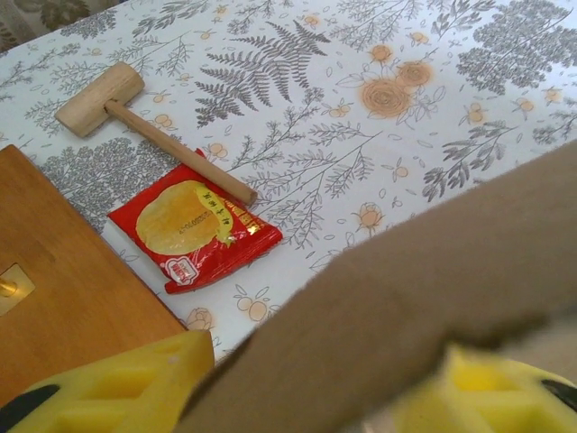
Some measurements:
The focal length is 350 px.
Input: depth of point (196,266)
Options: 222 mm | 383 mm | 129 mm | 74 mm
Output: 222 mm
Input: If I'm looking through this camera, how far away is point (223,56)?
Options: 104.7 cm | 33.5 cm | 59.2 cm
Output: 33.5 cm
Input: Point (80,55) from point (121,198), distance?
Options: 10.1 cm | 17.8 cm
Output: 17.8 cm
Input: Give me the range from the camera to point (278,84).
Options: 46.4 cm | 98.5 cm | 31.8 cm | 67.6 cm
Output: 31.8 cm
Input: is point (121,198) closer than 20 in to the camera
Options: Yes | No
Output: Yes
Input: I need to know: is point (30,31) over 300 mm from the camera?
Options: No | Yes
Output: Yes
